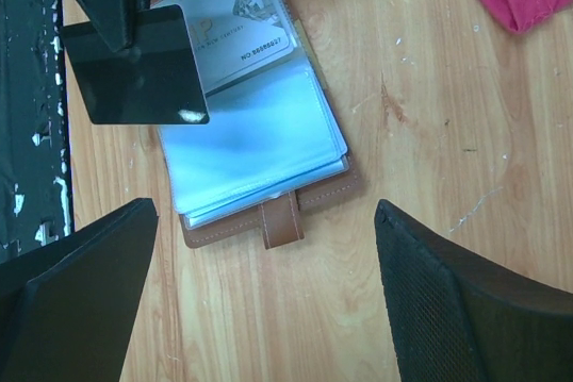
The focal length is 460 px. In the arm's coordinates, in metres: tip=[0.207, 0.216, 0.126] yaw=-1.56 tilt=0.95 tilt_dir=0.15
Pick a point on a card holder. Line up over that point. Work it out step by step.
Card holder: at (271, 214)
Going straight down, the gripper lands at: (302, 199)
Error right in the image ≈ -0.015 m
Error up in the image ≈ -0.008 m
Image right, in the arm's axes = (cos(yaw), sin(yaw)) = (cos(-1.56), sin(-1.56)) = (0.011, -1.000)
Image up, in the arm's axes = (-sin(yaw), cos(yaw)) = (1.000, 0.011)
Move = error right × image right + error up × image up = -0.015 × (0.011, -1.000) + (-0.008) × (1.000, 0.011) = (-0.008, 0.015) m
Target = tip + move = (0.207, 0.216) + (-0.008, 0.015) = (0.199, 0.231) m
Length of the move = √((-0.008)² + 0.015²) = 0.017 m
Lined up to begin with (within 0.02 m)? 0.017 < 0.02, so yes
